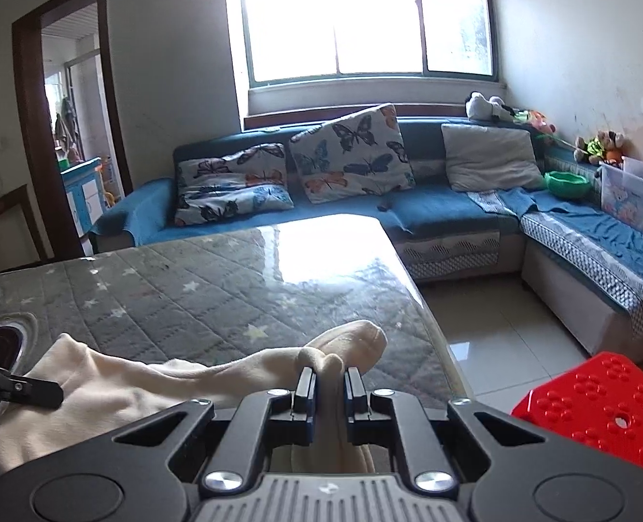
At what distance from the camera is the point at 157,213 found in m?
1.589

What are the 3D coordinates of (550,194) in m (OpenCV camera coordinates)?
(1.182, -0.368, 1.564)

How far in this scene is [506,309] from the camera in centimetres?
137.0

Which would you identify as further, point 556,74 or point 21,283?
point 556,74

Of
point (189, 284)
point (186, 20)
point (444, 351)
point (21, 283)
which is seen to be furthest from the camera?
point (186, 20)

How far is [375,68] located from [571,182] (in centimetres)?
173.4

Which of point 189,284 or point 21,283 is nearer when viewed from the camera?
point 189,284

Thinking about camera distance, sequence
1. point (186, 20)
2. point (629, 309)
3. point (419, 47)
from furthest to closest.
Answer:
point (419, 47), point (186, 20), point (629, 309)

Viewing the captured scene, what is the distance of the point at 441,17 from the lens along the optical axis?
2.299m

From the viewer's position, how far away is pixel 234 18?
1865mm

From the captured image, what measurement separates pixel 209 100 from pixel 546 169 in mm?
2059

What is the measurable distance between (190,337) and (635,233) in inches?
65.71

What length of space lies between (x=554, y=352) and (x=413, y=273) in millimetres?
686

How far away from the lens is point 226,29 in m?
1.709

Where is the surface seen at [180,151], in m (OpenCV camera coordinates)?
(-0.815, -0.644, 1.904)

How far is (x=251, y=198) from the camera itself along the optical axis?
1.677 meters

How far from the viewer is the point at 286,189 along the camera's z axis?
73.14 inches

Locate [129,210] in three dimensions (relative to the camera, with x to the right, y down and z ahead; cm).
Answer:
(-81.7, -23.0, 136.8)

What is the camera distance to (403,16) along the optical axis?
2.303 m

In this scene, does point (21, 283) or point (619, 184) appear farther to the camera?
point (619, 184)

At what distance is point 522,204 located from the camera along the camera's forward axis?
1474mm

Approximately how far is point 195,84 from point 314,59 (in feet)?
3.461

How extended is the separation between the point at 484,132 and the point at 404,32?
1238 millimetres
